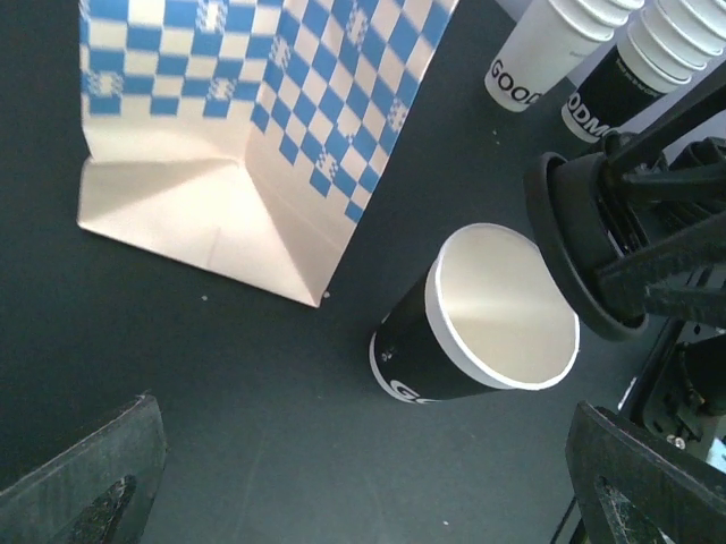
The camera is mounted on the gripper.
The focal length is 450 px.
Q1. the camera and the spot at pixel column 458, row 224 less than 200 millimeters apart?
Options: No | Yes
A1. No

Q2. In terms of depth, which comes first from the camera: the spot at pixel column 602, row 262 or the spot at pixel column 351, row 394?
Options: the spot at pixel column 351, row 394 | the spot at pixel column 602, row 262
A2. the spot at pixel column 602, row 262

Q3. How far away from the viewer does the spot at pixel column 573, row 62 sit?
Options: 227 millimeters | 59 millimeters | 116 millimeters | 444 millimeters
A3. 444 millimeters

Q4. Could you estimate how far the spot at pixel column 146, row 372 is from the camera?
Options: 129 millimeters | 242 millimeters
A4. 242 millimeters

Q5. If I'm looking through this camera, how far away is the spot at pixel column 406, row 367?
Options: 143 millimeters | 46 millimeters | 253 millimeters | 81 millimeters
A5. 253 millimeters

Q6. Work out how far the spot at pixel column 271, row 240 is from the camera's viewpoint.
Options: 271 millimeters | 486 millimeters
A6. 271 millimeters

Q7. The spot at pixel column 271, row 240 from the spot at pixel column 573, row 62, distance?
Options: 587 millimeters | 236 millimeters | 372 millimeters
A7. 372 millimeters

